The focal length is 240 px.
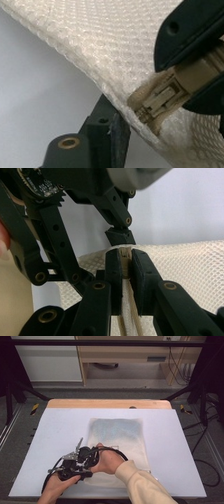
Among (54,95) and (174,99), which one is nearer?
(174,99)

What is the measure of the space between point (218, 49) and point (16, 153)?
0.092 meters

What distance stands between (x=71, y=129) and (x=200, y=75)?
76 millimetres

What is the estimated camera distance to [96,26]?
101 mm

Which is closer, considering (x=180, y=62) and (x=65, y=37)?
(x=180, y=62)

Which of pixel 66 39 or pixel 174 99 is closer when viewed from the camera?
pixel 174 99

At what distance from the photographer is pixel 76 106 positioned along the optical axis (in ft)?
0.404

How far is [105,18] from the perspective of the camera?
107 millimetres

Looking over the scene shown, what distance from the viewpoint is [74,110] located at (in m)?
0.122

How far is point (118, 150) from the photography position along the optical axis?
74 millimetres

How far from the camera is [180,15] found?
0.054 metres

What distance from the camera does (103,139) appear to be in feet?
0.219

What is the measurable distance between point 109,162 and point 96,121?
0.012 meters

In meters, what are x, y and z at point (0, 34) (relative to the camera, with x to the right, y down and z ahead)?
(-0.054, -0.024, 0.130)

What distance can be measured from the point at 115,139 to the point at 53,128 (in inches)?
2.07

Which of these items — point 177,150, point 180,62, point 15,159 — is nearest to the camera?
point 180,62

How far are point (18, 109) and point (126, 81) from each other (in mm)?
59

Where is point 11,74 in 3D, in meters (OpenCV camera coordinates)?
(-0.046, -0.004, 0.123)

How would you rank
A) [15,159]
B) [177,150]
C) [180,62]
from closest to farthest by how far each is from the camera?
[180,62]
[177,150]
[15,159]

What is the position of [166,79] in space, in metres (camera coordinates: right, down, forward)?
(0.015, -0.001, 0.068)

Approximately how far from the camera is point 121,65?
87 millimetres

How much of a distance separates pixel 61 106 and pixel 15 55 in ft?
0.111

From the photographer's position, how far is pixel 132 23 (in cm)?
10.8
